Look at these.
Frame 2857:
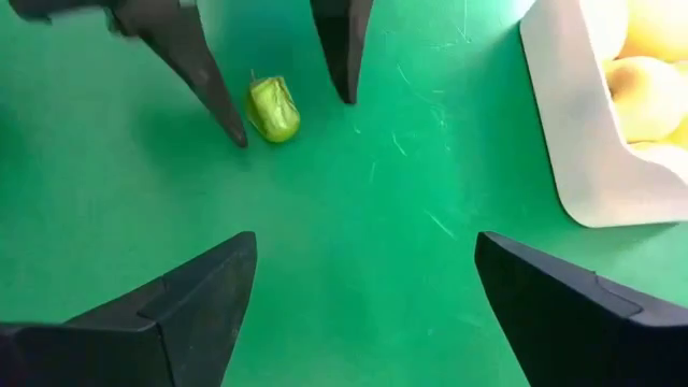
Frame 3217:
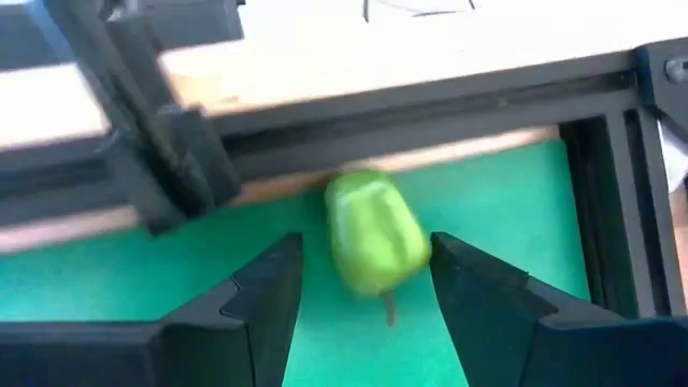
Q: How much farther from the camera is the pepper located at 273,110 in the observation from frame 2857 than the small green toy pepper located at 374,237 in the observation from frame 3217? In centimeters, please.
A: 9.3
